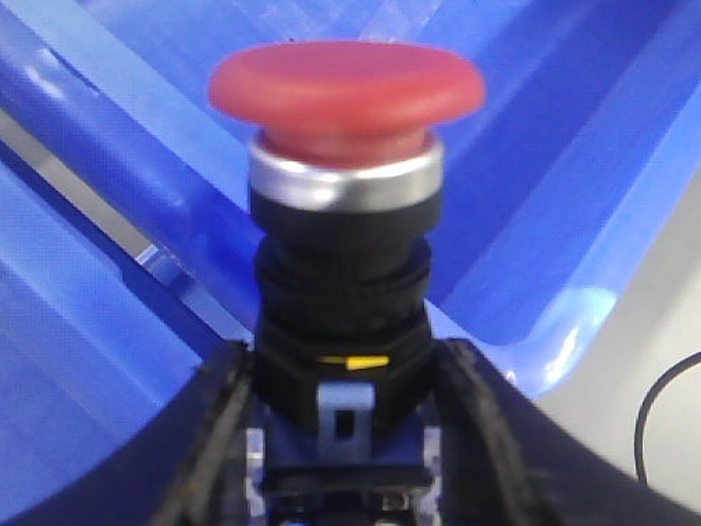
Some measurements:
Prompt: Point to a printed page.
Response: The camera can't see the printed page from here.

Prompt: Estimate how far from the lens the red button at pixel (341, 178) is. (in inches)
Response: About 3.6 in

Prompt: Could you estimate how much farther the box at pixel (559, 137) is from the camera than point (536, 366) (inches)?
Response: About 10.0 in

